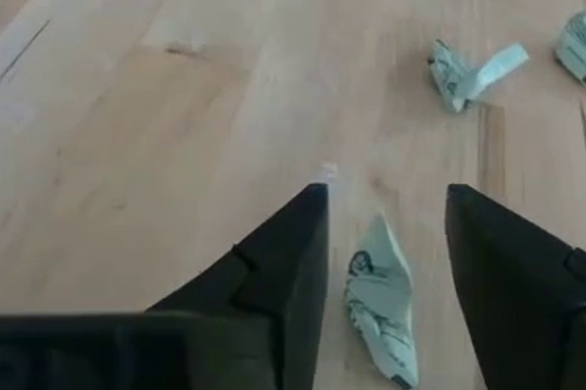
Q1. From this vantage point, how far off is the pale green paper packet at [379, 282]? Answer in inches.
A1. 5.6 inches

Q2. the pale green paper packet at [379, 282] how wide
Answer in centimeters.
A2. 1.7 centimeters

